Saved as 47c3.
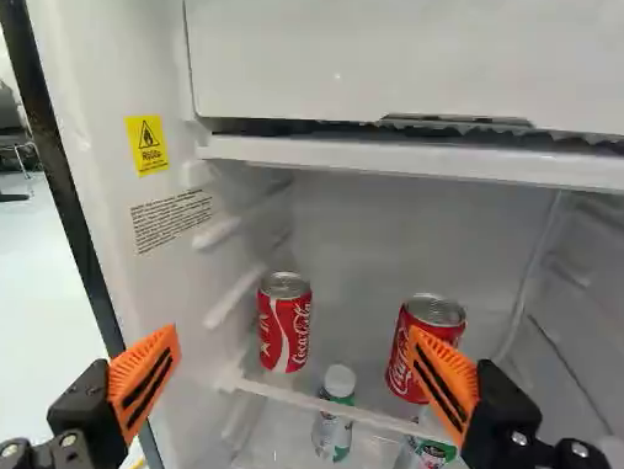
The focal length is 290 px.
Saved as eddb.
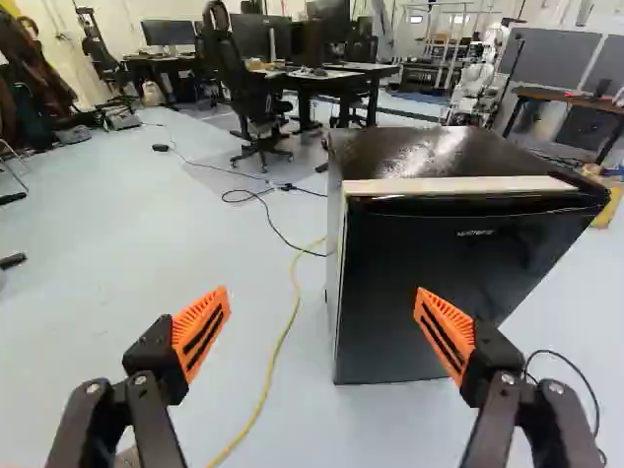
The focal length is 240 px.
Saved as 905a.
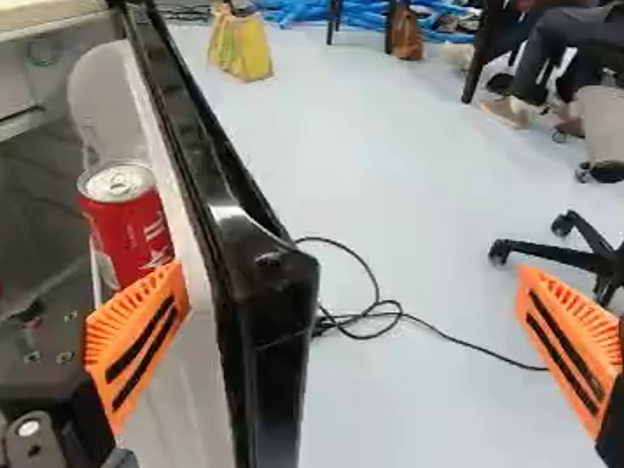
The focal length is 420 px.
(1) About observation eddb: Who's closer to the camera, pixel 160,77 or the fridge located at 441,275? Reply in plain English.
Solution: Looking at pixel 160,77 and the fridge located at 441,275, what sits nearer the lens is the fridge located at 441,275.
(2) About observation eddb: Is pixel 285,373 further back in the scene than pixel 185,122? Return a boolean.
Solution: false
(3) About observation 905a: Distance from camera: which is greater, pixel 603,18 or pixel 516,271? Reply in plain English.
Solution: Of pixel 603,18 and pixel 516,271, the one with the larger depth is pixel 603,18.
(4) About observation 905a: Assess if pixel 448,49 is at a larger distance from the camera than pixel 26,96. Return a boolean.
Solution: true
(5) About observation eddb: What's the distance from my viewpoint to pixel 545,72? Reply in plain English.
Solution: The depth of pixel 545,72 is 2.335 metres.
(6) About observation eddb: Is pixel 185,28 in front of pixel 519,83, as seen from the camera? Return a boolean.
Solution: false
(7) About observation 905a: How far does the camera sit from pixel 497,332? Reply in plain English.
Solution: The range from the camera to pixel 497,332 is 1.135 metres.
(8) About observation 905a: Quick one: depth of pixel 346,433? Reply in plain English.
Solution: From where the picture was taken, pixel 346,433 is about 0.937 metres away.
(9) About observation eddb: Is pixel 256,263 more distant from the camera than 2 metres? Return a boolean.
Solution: false
